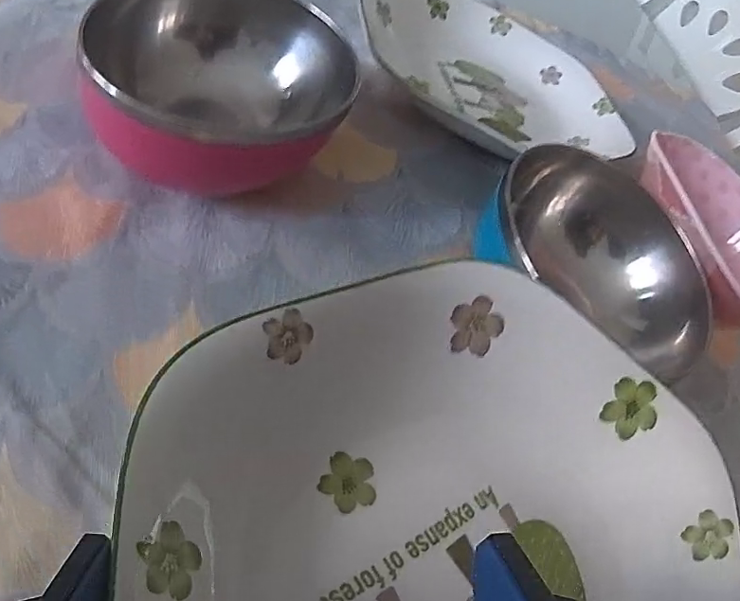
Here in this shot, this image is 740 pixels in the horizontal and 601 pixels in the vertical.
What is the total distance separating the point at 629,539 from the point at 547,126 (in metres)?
0.287

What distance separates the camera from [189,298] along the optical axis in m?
0.223

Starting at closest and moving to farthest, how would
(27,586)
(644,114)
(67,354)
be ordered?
(27,586) < (67,354) < (644,114)

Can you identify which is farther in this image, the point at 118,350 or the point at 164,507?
the point at 118,350

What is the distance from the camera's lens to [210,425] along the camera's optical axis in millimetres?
127

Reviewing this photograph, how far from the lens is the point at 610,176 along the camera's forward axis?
0.269 metres

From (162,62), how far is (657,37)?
2.165ft

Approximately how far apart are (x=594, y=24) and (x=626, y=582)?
1.891 feet

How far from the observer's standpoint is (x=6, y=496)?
0.160 m

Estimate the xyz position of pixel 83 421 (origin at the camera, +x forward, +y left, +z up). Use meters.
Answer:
(0.184, 0.100, -0.041)

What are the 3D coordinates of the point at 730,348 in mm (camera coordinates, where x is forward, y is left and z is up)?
(339, -244, -23)

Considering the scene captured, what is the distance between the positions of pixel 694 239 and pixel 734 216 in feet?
0.429

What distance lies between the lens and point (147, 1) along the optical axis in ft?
0.727

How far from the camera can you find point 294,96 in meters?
0.253

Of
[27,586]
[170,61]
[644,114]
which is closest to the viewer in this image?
[27,586]

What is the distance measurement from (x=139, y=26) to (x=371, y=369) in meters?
0.180

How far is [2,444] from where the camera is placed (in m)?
0.169

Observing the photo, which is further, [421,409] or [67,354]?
[67,354]

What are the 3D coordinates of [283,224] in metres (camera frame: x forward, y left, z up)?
(0.257, 0.038, 0.034)

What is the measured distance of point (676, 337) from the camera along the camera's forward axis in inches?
9.83

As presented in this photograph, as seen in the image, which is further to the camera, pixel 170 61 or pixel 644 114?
pixel 644 114

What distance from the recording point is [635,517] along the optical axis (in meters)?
0.174

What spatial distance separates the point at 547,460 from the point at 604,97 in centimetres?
30.2
